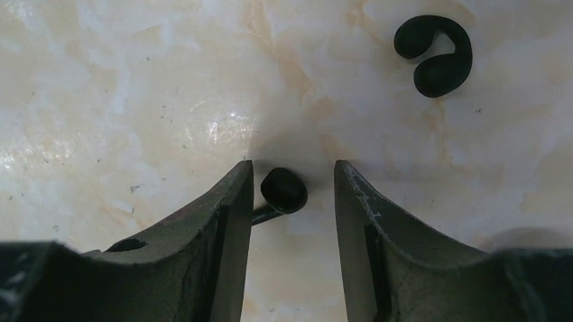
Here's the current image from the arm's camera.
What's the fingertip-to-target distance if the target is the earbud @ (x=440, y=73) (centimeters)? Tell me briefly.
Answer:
Straight-line range from the fingertips to the earbud @ (x=440, y=73): 6.3 cm.
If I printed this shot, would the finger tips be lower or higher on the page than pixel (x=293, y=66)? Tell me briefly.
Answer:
The finger tips are lower in the shot.
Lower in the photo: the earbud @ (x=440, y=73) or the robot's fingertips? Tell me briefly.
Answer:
In the photo, the robot's fingertips appear lower than the earbud @ (x=440, y=73).
